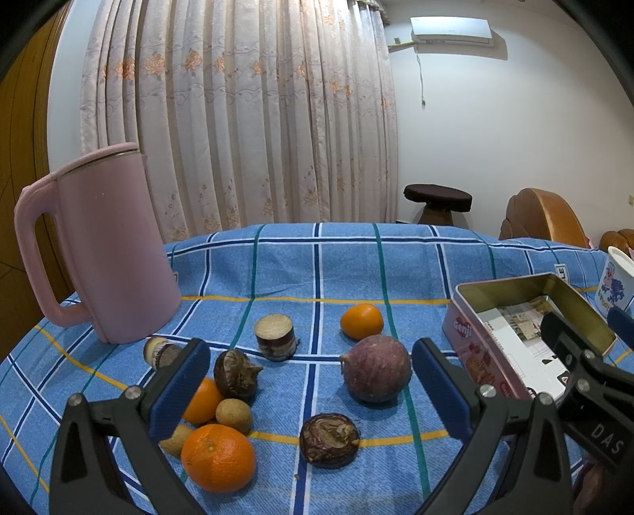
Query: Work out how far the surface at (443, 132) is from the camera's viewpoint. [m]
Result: 1.80 metres
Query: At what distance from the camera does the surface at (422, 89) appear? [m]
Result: 1.68 metres
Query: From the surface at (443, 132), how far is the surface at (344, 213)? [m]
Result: 1.40 metres
